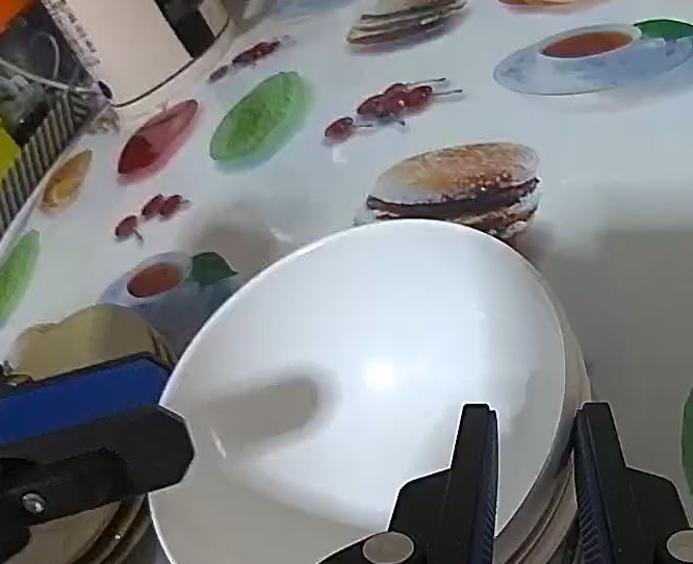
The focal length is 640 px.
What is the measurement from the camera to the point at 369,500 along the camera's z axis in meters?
0.18

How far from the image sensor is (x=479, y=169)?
30.4 centimetres

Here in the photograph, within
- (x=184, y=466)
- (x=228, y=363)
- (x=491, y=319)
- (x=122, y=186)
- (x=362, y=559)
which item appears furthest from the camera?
(x=122, y=186)

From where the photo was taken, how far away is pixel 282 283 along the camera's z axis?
188mm

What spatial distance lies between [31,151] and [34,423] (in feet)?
1.76

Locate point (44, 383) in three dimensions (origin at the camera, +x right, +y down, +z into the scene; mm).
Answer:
(-88, 28, 167)

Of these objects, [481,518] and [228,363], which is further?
[228,363]

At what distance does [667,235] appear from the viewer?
0.23 meters

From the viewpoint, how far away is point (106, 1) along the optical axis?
48.7 cm

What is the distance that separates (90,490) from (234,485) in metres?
0.05

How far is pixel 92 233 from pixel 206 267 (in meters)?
0.16

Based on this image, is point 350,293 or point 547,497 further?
point 350,293

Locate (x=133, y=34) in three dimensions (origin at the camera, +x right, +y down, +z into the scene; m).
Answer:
(-0.197, -0.207, 0.512)

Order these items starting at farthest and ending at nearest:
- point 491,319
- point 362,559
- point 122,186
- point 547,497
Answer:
1. point 122,186
2. point 491,319
3. point 547,497
4. point 362,559

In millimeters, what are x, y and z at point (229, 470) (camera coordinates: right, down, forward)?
(-35, 52, 174)

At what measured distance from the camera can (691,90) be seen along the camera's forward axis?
0.27m

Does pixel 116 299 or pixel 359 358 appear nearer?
pixel 359 358

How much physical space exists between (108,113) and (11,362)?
0.30 m

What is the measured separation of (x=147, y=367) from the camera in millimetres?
175

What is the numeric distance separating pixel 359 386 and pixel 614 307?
0.339ft

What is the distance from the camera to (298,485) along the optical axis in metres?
0.18

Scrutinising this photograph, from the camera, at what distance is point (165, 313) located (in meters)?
0.36

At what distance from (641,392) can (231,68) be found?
0.45m
